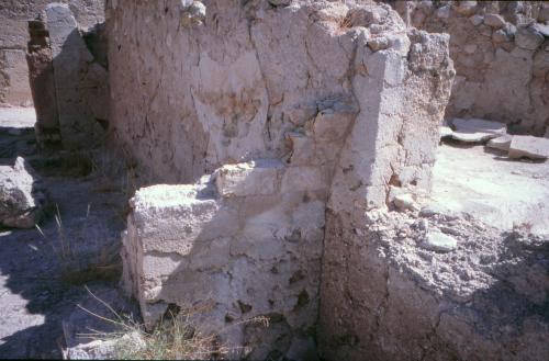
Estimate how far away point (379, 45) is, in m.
2.100
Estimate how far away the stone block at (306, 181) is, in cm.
235.0
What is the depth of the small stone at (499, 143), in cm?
436.9
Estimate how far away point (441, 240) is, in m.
2.111
